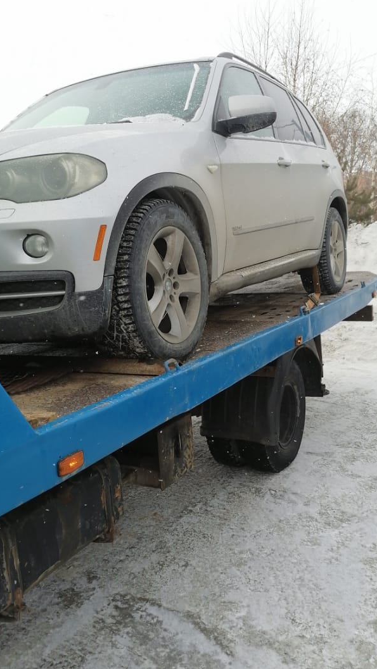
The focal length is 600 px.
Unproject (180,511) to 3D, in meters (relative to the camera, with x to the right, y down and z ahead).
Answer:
(-0.05, 1.10, 3.68)

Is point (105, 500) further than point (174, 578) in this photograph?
No

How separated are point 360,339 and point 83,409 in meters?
7.55

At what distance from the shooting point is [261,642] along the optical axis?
2.40 metres

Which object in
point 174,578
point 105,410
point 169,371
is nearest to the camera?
point 105,410

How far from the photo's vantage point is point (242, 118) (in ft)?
10.8

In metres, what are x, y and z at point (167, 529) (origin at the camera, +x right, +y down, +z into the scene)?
(-0.12, 1.13, 3.46)

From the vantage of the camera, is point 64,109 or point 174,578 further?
point 64,109

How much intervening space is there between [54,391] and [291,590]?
1462mm

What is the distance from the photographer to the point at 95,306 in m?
2.29

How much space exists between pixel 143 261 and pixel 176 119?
1.09 m

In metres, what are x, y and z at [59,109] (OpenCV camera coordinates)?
(-0.79, -1.38, 3.75)

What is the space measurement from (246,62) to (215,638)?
12.1ft

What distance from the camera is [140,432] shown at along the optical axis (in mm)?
2189

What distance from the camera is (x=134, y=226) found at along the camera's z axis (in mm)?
2455

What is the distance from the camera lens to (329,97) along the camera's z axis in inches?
638

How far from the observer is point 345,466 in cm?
426

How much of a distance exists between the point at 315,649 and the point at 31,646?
3.81 feet

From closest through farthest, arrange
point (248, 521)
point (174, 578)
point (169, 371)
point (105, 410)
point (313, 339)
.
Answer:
point (105, 410) < point (169, 371) < point (174, 578) < point (248, 521) < point (313, 339)

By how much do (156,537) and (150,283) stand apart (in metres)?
1.54

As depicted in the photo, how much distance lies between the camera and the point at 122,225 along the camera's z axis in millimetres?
2376

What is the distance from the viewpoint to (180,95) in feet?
11.5

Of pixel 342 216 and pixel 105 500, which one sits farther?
pixel 342 216
